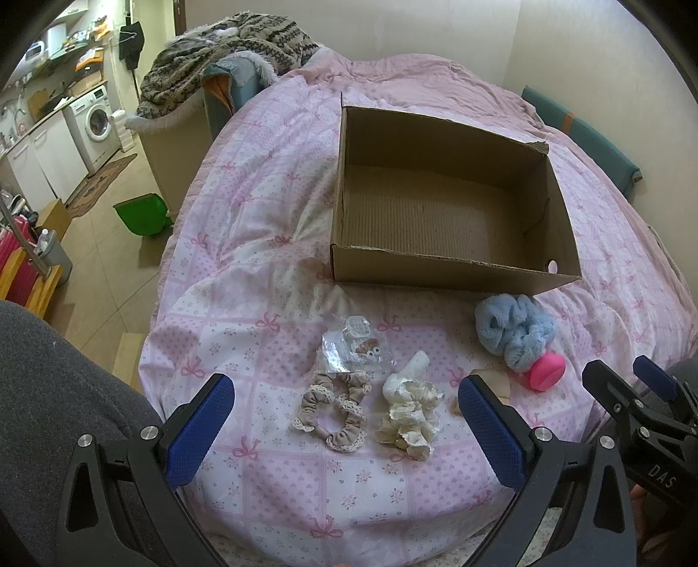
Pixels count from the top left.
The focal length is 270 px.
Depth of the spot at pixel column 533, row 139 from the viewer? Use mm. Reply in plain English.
Roughly 761 mm.
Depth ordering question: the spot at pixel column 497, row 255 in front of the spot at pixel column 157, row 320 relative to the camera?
no
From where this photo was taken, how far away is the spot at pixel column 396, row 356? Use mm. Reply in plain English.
About 252 mm.
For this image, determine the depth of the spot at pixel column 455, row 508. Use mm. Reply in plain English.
It's roughly 150 mm from the lens.
